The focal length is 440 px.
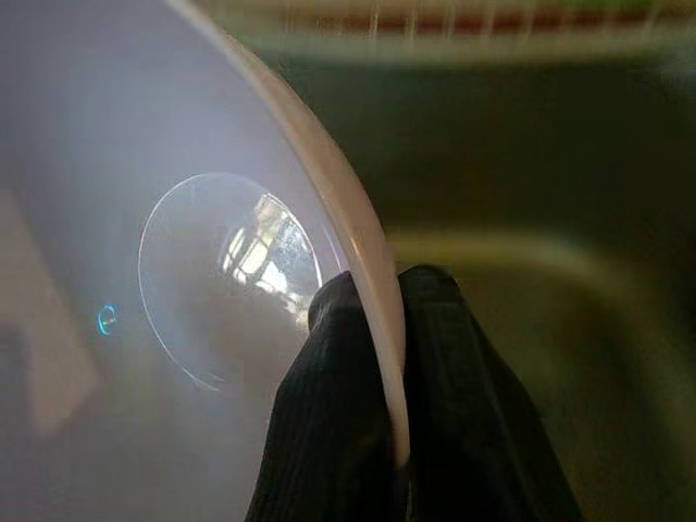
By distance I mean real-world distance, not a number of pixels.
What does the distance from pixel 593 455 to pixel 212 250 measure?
0.720ft

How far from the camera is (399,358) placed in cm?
6.2

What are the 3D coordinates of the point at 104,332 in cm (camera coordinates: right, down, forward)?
(-7.7, 2.5, 13.9)

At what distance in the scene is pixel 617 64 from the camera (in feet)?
0.65

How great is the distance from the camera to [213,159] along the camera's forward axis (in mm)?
117

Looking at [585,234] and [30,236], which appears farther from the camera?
[585,234]

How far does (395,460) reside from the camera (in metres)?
0.06

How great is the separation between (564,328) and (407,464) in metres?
0.24

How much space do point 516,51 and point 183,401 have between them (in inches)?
8.04

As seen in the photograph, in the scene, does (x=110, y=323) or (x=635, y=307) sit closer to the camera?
(x=110, y=323)

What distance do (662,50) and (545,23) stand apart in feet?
0.17

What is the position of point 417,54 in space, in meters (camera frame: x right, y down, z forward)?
(0.034, -0.097, 0.211)

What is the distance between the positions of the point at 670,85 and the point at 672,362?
0.474 feet

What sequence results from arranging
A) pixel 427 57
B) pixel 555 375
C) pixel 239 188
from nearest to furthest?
1. pixel 239 188
2. pixel 427 57
3. pixel 555 375

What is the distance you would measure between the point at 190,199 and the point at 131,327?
0.159 feet

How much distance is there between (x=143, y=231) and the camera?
0.14 meters

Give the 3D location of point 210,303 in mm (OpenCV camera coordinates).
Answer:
(-41, 15, 132)

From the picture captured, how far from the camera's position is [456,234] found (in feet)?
0.94

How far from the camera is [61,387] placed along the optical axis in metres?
0.13

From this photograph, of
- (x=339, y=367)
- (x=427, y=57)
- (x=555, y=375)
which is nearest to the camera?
(x=339, y=367)

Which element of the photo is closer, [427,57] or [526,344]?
[427,57]

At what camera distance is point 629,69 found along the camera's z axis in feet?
0.65

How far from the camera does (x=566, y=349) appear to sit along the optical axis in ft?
0.85
